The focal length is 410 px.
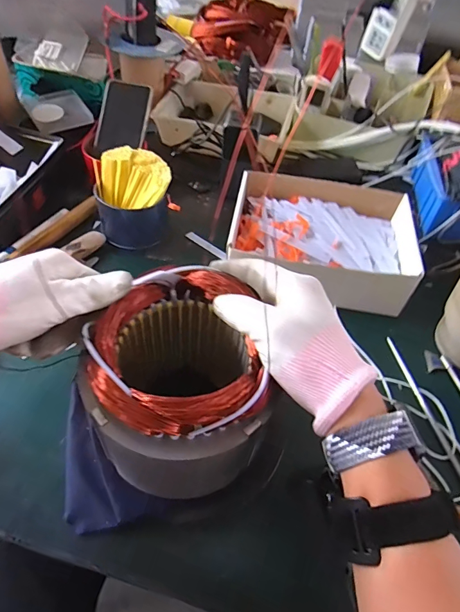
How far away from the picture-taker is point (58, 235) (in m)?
0.606

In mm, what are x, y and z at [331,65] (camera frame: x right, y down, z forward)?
(179, -427, 727)

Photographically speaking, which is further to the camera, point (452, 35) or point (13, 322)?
point (452, 35)

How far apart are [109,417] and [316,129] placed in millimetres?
688

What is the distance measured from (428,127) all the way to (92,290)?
67.8 cm

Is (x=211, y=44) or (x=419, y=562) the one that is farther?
(x=211, y=44)

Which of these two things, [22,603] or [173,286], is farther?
[22,603]

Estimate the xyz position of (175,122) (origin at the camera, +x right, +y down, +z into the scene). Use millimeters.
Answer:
(-98, -331, 740)

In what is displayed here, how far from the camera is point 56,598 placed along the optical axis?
1.532 feet

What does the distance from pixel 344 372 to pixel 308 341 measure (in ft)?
0.096

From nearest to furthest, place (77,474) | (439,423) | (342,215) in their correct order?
(77,474)
(439,423)
(342,215)

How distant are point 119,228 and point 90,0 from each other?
47.8cm

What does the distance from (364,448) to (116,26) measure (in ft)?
2.738

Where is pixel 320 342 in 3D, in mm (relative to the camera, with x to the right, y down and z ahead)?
(59, 24, 264)

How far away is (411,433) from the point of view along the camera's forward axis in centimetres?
24.7

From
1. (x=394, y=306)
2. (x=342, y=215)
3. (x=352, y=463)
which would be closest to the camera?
(x=352, y=463)

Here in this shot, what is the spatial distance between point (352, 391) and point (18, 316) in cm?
21.3

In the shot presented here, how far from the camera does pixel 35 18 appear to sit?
792 mm

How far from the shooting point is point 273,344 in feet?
0.877

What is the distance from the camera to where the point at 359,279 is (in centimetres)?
51.9

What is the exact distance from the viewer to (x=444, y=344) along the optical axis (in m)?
0.508

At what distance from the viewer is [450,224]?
61.5 cm

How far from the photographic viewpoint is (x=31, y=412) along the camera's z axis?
432 mm
